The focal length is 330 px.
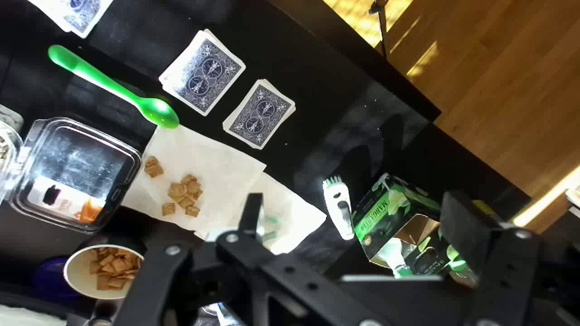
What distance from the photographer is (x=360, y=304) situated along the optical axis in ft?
0.250

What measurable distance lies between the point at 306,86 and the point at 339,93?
0.051 meters

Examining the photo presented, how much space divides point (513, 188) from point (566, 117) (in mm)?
1090

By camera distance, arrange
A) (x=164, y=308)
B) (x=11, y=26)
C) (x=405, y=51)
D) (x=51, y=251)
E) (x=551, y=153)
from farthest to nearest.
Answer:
(x=551, y=153) > (x=405, y=51) > (x=51, y=251) > (x=11, y=26) > (x=164, y=308)

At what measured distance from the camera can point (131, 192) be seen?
1.632 ft

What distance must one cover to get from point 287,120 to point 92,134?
0.261 metres

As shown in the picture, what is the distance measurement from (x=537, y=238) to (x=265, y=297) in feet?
0.311

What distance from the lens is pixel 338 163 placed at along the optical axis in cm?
54.4

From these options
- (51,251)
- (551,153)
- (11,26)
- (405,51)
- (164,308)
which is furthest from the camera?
(551,153)

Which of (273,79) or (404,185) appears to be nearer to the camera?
(273,79)

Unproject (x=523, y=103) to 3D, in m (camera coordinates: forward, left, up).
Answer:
(1.338, -0.927, 0.252)

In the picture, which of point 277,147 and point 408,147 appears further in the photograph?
point 408,147

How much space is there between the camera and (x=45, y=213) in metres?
0.486

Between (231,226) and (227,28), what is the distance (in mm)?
318

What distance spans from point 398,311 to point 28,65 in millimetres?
475

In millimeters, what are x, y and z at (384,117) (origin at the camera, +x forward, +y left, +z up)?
(513, -141, 75)

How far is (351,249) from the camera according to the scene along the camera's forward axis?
0.656m

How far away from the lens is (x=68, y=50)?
1.253 ft

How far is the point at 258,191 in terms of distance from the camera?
1.776 feet

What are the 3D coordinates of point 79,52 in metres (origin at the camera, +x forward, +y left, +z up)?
(0.389, 0.249, 0.132)

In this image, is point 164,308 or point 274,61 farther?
point 274,61

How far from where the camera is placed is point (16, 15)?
0.359 meters

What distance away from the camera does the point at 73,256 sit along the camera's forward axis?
1.521ft
